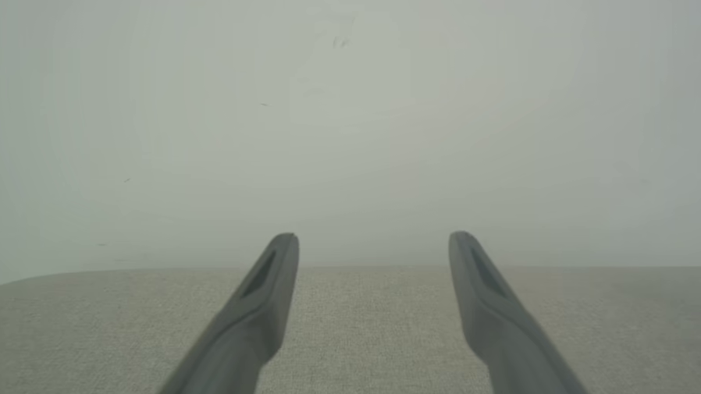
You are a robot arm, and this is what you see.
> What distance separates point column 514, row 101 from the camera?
It's roughly 57.2 cm from the lens.
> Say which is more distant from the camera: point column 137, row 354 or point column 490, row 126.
point column 490, row 126
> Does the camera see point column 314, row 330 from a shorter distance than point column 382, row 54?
yes
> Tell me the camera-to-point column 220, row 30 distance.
Roughly 53.3 cm from the viewpoint.
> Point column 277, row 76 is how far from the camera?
Point column 277, row 76 sits about 55.6 cm away.
